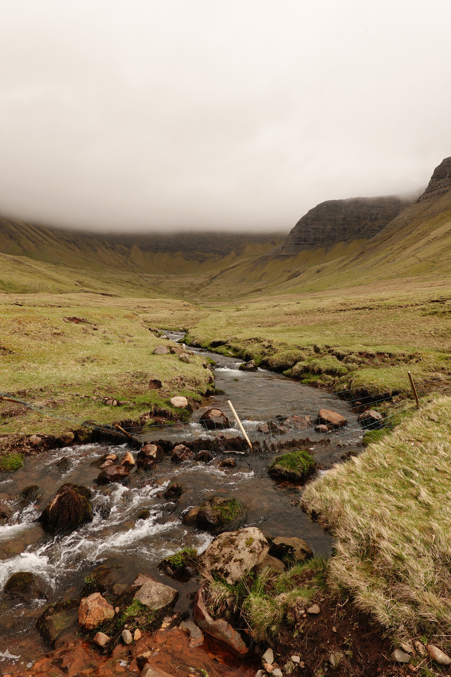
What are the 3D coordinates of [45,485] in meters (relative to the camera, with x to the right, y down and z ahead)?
(-10.02, 8.20, 15.84)

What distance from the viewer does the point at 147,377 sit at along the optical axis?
3173cm

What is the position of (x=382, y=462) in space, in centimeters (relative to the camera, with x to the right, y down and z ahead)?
(818, 644, 1483)

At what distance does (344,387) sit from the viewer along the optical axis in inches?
1280

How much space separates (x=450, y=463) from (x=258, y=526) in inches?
370

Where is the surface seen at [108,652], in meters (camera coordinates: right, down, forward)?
(-3.29, 8.79, 7.96)

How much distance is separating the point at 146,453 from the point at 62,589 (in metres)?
8.99

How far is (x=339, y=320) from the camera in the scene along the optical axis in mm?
70250

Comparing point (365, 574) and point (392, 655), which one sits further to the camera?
point (365, 574)

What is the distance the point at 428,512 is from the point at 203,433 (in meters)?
15.8

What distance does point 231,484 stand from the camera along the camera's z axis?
16.6 meters

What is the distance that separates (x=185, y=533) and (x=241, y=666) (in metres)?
5.70

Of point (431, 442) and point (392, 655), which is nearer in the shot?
point (392, 655)

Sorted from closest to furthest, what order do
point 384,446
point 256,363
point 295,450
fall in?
1. point 384,446
2. point 295,450
3. point 256,363

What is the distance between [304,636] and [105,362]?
34.4 meters

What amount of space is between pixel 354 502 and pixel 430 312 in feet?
207

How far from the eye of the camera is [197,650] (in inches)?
314

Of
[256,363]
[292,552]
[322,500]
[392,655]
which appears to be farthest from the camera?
[256,363]

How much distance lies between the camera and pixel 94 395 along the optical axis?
87.3 feet

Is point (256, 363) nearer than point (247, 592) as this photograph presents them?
No

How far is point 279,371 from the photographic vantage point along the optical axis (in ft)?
143

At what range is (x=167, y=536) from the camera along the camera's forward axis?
12641mm

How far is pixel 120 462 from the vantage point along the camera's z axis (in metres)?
18.5
